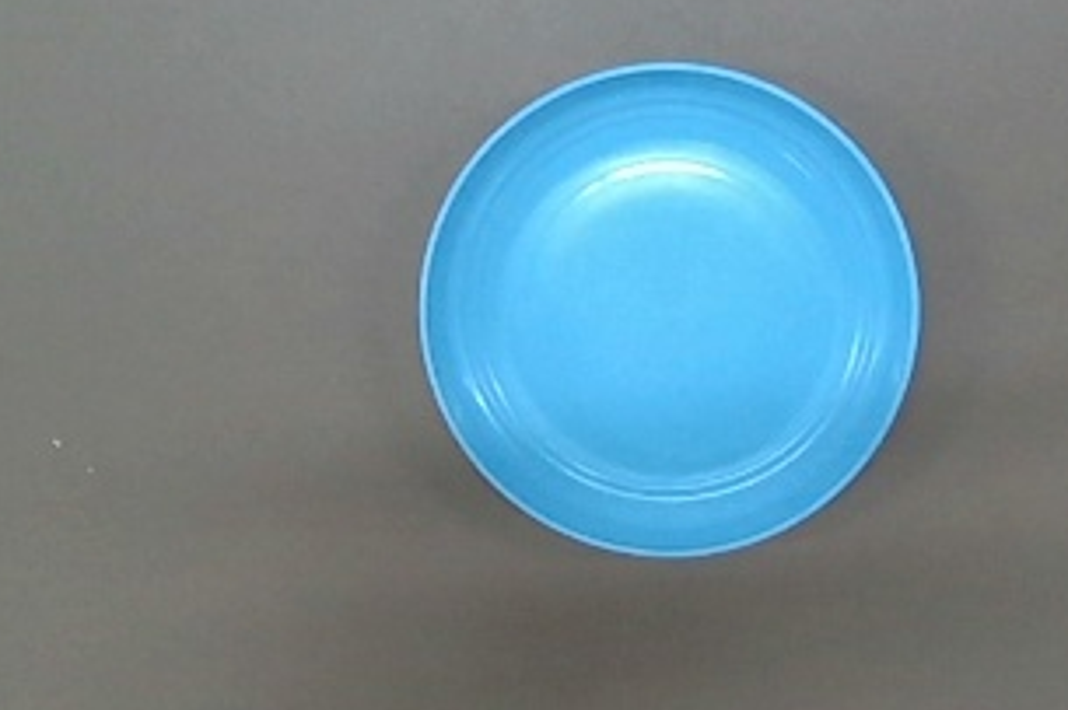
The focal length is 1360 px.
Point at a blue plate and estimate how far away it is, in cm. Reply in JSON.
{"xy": [667, 274], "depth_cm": 55.3}
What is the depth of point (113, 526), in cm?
57.9
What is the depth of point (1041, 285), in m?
0.56
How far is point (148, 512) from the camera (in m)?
0.58
